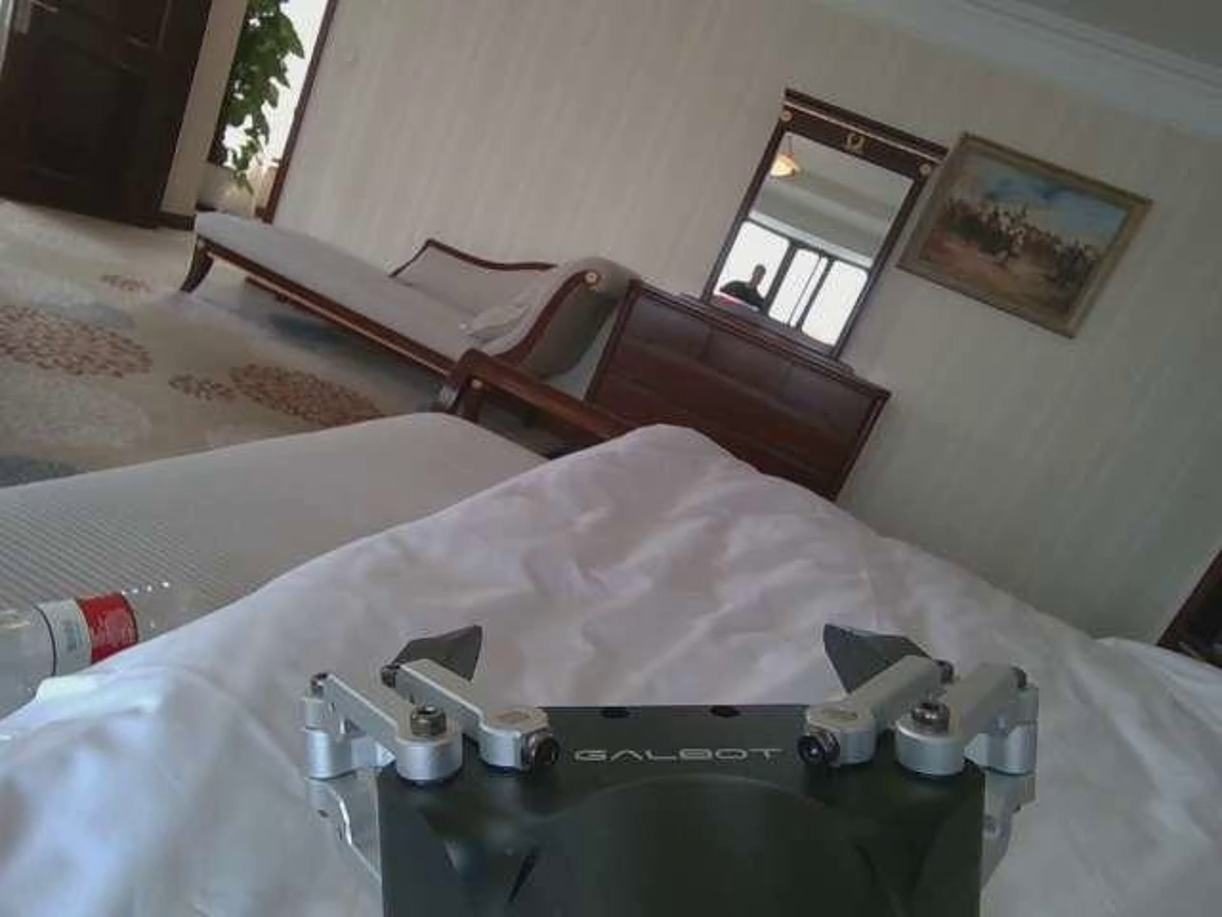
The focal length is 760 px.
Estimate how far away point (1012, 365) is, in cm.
320.3
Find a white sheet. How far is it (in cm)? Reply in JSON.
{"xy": [638, 572], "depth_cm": 77.9}
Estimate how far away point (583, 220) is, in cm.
355.5
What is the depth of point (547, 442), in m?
3.363
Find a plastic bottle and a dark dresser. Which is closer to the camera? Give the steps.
Plastic bottle: pixel (48, 639), depth: about 54.6 cm
Dark dresser: pixel (715, 371), depth: about 306.0 cm
Comparison: 54.6 < 306.0
Closer to the camera: plastic bottle
